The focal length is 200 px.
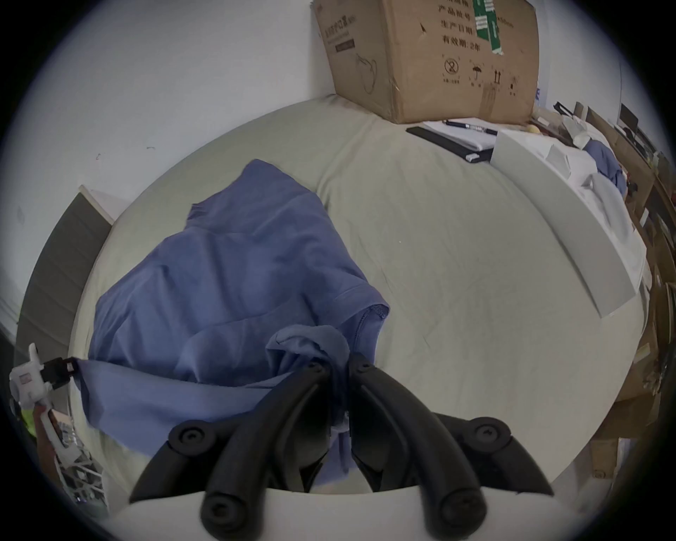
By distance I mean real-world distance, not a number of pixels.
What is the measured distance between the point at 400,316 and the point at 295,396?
0.102m

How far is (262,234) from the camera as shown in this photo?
0.203m

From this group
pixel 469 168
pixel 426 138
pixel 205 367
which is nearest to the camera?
pixel 205 367

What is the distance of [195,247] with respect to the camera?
18.4 centimetres

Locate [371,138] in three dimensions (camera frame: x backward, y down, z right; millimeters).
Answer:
(-306, -238, 60)

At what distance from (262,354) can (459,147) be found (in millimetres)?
380

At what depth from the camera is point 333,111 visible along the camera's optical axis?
457 millimetres

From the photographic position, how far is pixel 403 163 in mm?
246

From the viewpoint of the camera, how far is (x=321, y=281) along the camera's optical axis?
0.508 feet

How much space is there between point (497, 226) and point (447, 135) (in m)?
0.215

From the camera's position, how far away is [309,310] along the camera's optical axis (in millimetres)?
150

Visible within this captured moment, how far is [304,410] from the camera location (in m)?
0.061

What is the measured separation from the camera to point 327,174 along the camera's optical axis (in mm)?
257

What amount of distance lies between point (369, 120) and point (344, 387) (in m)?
0.487

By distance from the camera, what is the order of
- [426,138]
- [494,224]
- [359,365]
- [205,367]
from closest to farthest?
1. [359,365]
2. [205,367]
3. [494,224]
4. [426,138]

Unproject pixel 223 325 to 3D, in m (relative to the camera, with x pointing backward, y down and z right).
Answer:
(-0.143, 0.045, -0.094)

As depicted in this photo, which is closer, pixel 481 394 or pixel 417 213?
pixel 481 394

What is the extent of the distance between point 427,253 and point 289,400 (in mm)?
157

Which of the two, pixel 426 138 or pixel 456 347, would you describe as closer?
pixel 456 347

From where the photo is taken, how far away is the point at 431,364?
121mm

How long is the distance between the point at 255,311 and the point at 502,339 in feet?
0.662

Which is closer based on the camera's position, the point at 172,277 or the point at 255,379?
the point at 255,379

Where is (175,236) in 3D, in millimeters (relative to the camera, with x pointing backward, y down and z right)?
(-192, -42, -198)
